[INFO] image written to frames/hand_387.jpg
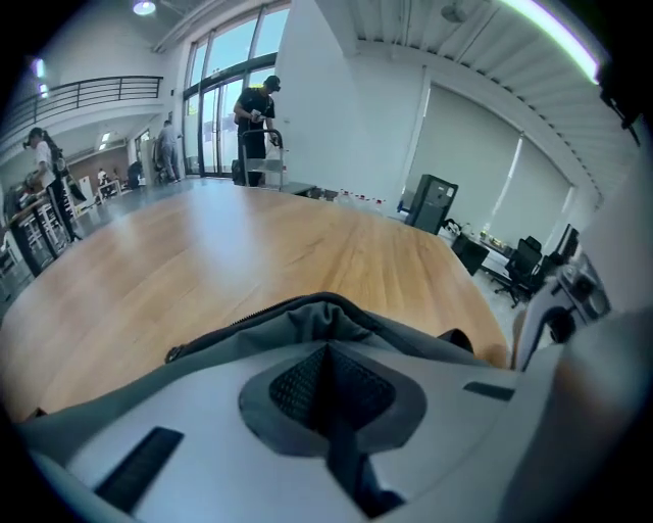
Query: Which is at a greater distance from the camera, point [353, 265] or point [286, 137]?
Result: point [286, 137]
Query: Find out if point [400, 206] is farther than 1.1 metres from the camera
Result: yes
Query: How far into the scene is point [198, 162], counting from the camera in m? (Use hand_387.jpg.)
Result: about 3.01 metres
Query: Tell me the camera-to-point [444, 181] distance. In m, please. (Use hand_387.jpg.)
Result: about 1.35 metres
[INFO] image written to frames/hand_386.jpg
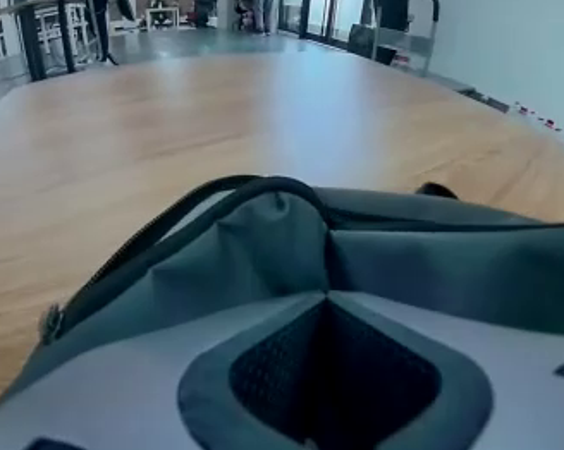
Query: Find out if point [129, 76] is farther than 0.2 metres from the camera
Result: yes
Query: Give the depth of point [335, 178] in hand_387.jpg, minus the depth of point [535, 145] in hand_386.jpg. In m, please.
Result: 1.97 metres
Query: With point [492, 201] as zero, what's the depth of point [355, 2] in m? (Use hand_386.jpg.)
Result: about 2.61 metres
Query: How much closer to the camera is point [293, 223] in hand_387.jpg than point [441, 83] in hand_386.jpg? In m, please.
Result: 1.48 metres
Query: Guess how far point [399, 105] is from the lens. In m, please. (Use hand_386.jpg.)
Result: about 0.40 metres
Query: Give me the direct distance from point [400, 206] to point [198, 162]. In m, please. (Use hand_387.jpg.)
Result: about 5.05 metres
